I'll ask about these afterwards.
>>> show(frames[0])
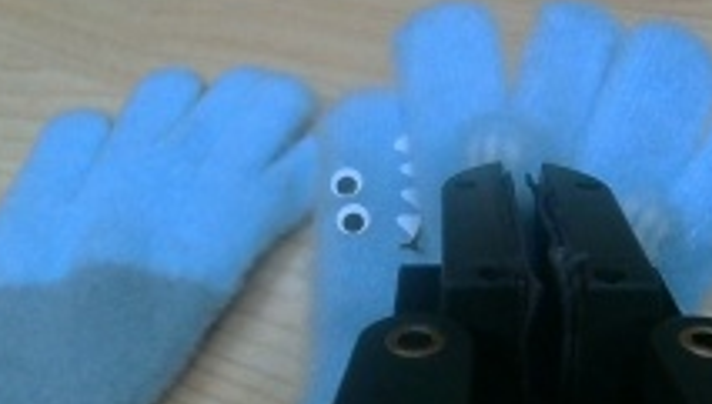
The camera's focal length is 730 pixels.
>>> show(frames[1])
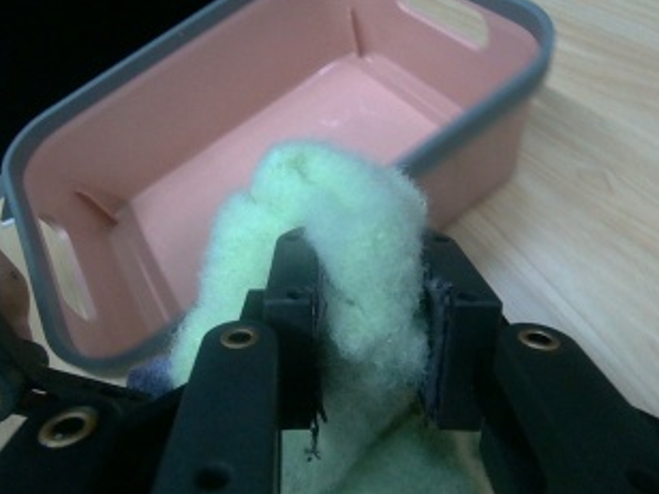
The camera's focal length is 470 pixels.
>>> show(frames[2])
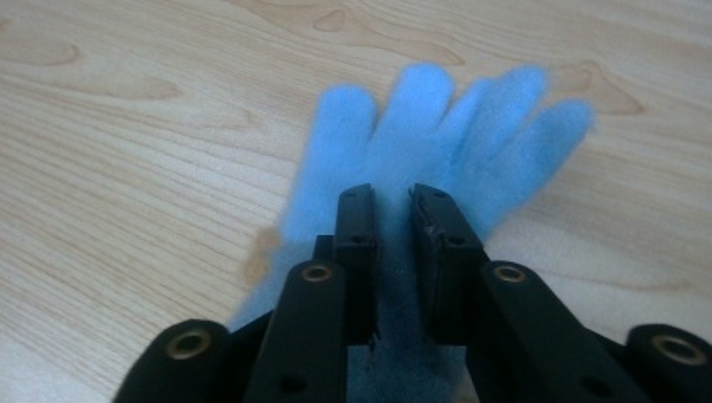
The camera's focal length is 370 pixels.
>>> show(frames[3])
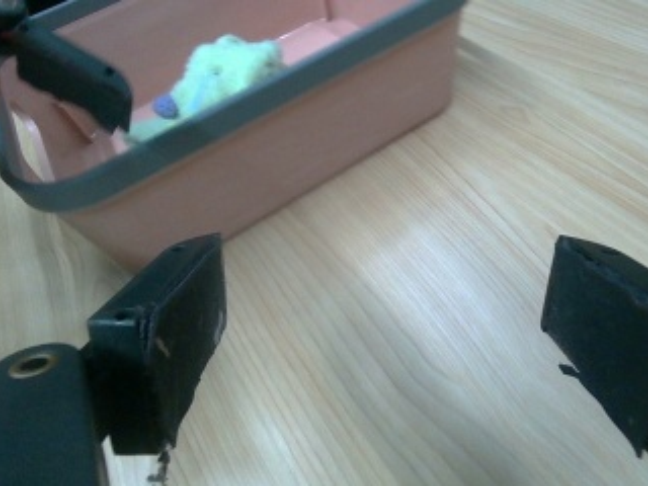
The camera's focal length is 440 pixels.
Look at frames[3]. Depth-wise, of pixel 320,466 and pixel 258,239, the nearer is pixel 320,466.
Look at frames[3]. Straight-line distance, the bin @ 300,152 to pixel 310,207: 3.8 centimeters.
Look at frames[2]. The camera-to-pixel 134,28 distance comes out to 15.6 centimeters.
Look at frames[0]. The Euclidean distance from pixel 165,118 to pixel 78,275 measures 5.1 centimeters.
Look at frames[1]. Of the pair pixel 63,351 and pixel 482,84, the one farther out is pixel 482,84.
